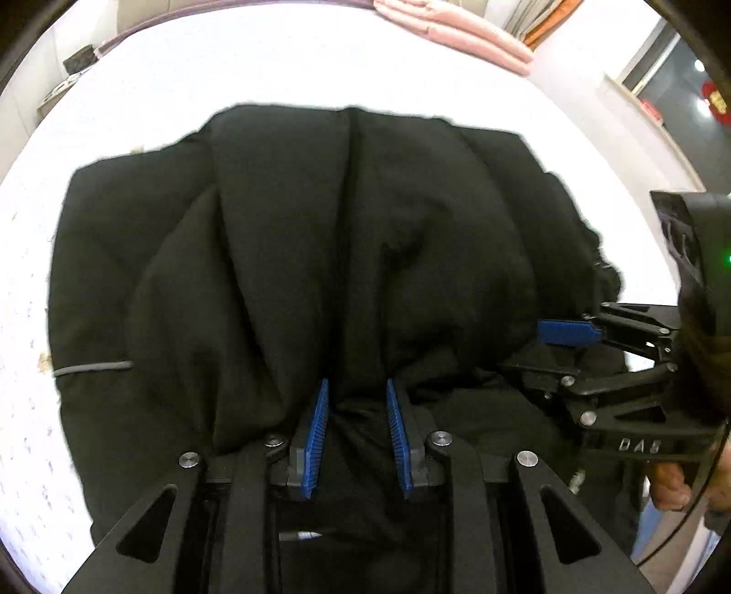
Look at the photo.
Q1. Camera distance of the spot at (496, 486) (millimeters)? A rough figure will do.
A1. Roughly 59 mm

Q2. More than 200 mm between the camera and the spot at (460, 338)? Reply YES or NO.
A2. NO

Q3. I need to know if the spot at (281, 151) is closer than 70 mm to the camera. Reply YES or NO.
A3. NO

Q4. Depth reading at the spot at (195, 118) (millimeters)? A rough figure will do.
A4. Roughly 221 mm

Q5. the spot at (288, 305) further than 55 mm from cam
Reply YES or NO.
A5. YES

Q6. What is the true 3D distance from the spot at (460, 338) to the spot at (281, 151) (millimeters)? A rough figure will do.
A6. Roughly 114 mm

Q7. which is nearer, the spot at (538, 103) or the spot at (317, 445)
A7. The spot at (317, 445)

